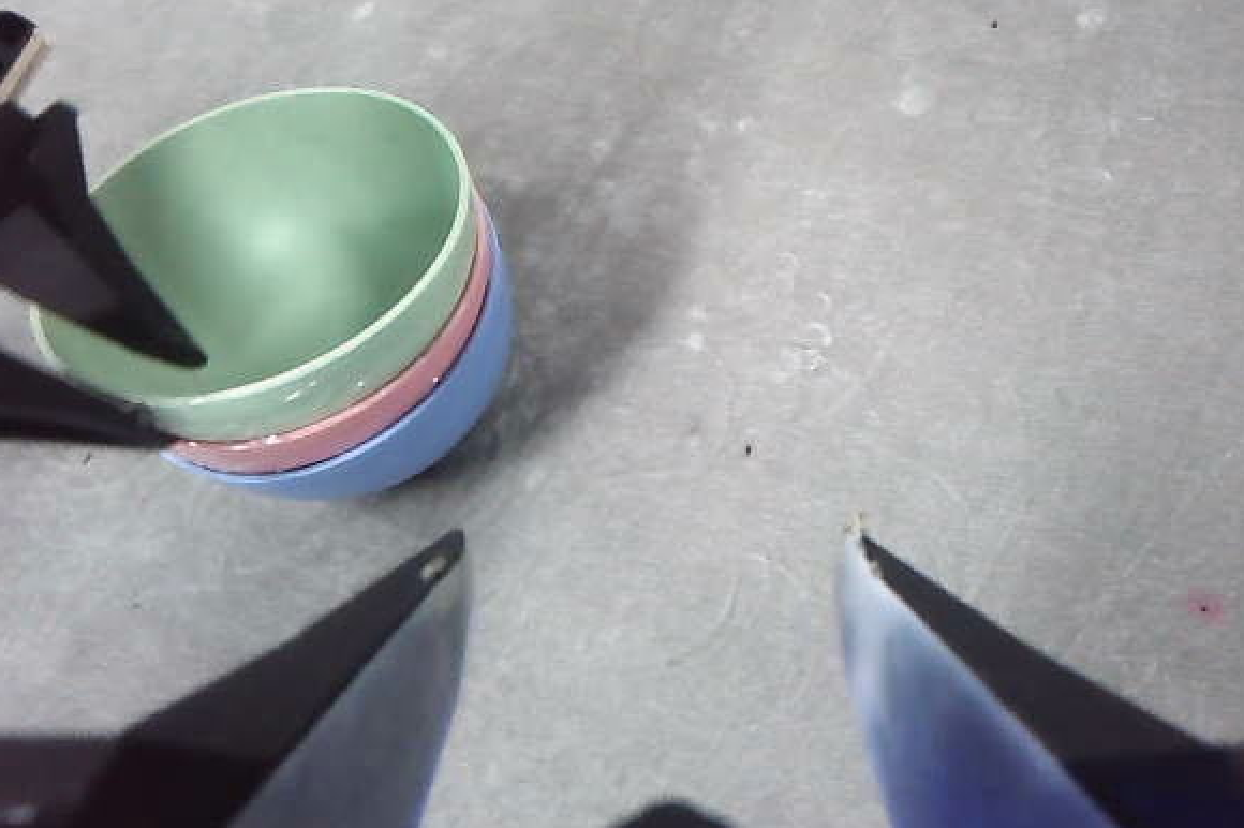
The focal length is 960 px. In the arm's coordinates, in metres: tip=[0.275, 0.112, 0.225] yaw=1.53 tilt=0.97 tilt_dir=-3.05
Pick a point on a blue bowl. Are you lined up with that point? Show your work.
Blue bowl: pixel (447, 415)
Going straight down, the gripper lands at: (766, 817)
Error right in the image ≈ -0.100 m
Error up in the image ≈ 0.120 m
Image right, in the arm's axes = (cos(yaw), sin(yaw)) = (cos(1.53), sin(1.53)) = (0.041, 0.999)
Image up, in the arm's axes = (-sin(yaw), cos(yaw)) = (-0.999, 0.041)
Move = error right · image right + error up · image up = -0.100 · (0.041, 0.999) + 0.120 · (-0.999, 0.041) = (-0.124, -0.095) m
New position = tip + move = (0.275, 0.112) + (-0.124, -0.095) = (0.151, 0.017) m
Distance to move = √((-0.124)² + (-0.095)²) = 0.156 m
Lined up (within 0.02 m)? 0.156 ≥ 0.02, so no
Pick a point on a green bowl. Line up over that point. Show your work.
Green bowl: pixel (299, 222)
Going straight down, the gripper lands at: (766, 817)
Error right in the image ≈ -0.177 m
Error up in the image ≈ 0.220 m
Image right, in the arm's axes = (cos(yaw), sin(yaw)) = (cos(1.53), sin(1.53)) = (0.041, 0.999)
Image up, in the arm's axes = (-sin(yaw), cos(yaw)) = (-0.999, 0.041)
Move = error right · image right + error up · image up = -0.177 · (0.041, 0.999) + 0.220 · (-0.999, 0.041) = (-0.227, -0.168) m
New position = tip + move = (0.275, 0.112) + (-0.227, -0.168) = (0.048, -0.056) m
Distance to move = √((-0.227)² + (-0.168)²) = 0.282 m
Lined up already (within 0.02 m)? 0.282 ≥ 0.02, so no
